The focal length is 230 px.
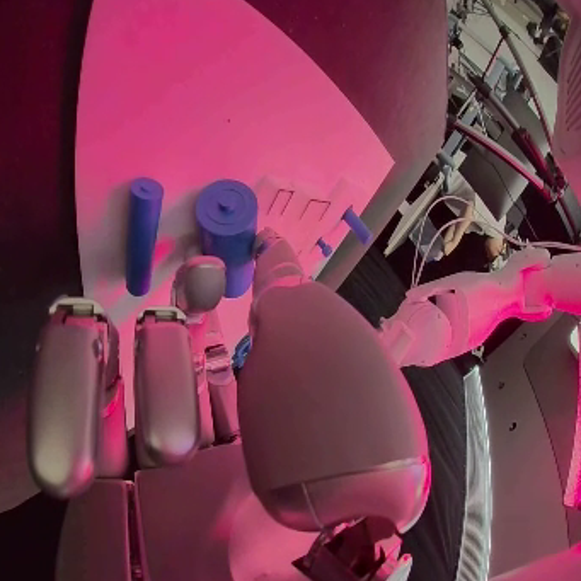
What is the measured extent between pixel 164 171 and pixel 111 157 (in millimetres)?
26

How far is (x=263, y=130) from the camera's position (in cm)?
11.8

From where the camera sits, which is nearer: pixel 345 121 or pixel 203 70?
pixel 203 70

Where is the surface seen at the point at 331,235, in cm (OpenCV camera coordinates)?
(5.8, -6.1, 31.8)

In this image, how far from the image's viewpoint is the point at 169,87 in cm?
6.6

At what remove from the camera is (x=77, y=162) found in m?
0.054

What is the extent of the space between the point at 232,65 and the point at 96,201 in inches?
2.92

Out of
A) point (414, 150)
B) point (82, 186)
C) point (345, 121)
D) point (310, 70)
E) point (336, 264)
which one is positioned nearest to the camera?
point (82, 186)

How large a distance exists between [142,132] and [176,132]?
1.5cm

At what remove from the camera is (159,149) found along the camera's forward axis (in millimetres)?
80

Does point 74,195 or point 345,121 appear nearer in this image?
point 74,195

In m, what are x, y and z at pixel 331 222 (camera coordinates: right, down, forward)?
(0.052, -0.068, 0.282)

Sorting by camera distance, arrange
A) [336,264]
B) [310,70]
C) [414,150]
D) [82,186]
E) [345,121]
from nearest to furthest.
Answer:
[82,186] < [310,70] < [345,121] < [414,150] < [336,264]

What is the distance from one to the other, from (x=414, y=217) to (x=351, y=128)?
5.192 ft

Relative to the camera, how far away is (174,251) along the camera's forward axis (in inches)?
4.95

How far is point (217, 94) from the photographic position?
0.084 metres

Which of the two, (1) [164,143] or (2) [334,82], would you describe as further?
(2) [334,82]

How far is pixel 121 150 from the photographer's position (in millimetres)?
67

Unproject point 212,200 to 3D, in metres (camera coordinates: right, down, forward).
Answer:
(-0.040, -0.039, 0.113)

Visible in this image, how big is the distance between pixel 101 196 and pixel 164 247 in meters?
0.049

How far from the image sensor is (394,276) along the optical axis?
2.383 m

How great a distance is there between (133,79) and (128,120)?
1.3cm

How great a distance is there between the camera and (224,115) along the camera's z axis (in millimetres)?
93
